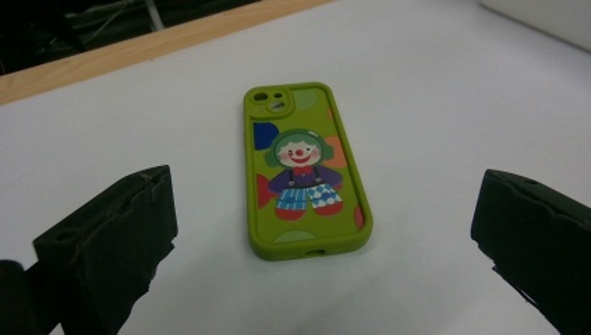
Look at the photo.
Q: How much is the distance from the spot at pixel x=431, y=203 to the spot at pixel x=195, y=270 (inches)? Digits only.
A: 6.1
Q: which of the spot at pixel x=305, y=212 and the spot at pixel x=462, y=38 does the camera see from farther away
A: spot at pixel x=462, y=38
Q: What is the Euclidean distance between the spot at pixel x=305, y=212 and the spot at pixel x=462, y=38 (inches)? Digits only.
A: 11.1
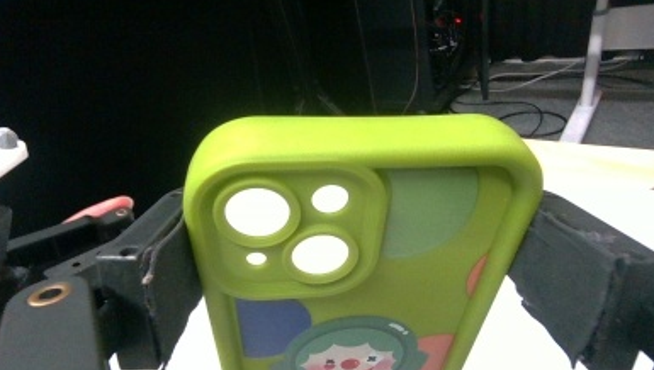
Q: How much is the distance from the spot at pixel x=157, y=56 to the spot at pixel x=299, y=362 (inches)? Digits only.
A: 47.2
Q: which of the spot at pixel x=325, y=26 and the spot at pixel x=299, y=362 does the camera see from farther away
A: spot at pixel x=325, y=26
Q: What is the Euclidean distance between the spot at pixel x=648, y=238 and the spot at pixel x=311, y=325 (inches)? Digits only.
A: 13.0
